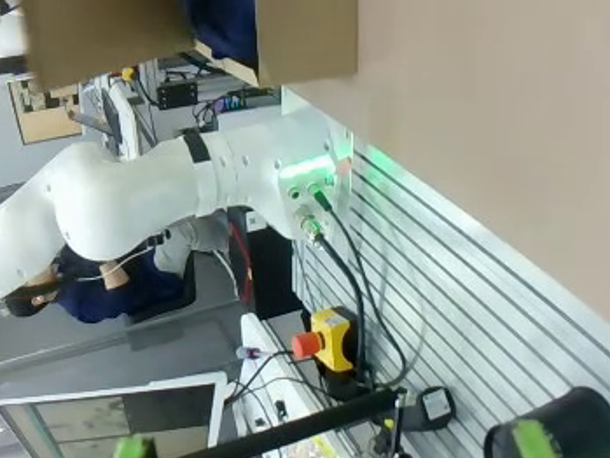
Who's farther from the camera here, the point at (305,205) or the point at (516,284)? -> The point at (305,205).
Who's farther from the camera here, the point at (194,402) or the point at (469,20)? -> The point at (194,402).
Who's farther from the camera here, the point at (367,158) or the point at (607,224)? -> The point at (367,158).
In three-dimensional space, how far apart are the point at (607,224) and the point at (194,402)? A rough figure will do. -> 0.83 m.
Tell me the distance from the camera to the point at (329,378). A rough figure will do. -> 0.97 m.
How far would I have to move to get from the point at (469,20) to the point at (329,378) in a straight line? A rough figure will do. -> 0.72 m.
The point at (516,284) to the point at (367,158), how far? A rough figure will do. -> 0.30 m.
